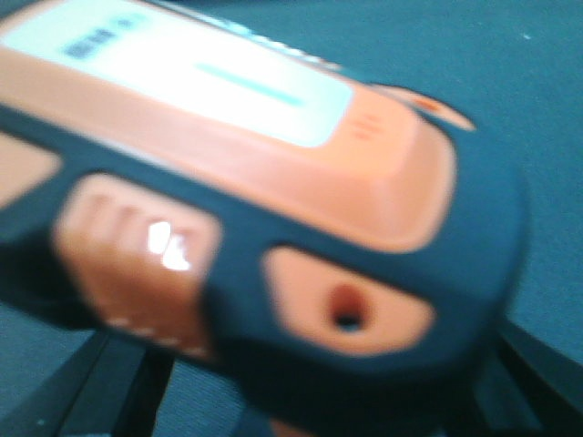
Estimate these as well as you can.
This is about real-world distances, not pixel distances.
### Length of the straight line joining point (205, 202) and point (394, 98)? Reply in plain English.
My estimate is 3.4 centimetres.

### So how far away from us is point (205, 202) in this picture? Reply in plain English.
That's 5.1 centimetres.

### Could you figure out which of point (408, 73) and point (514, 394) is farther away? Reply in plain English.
Point (408, 73) lies farther out.

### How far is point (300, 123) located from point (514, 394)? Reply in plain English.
Straight line: 5.6 centimetres.

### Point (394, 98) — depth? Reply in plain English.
About 6.8 centimetres.

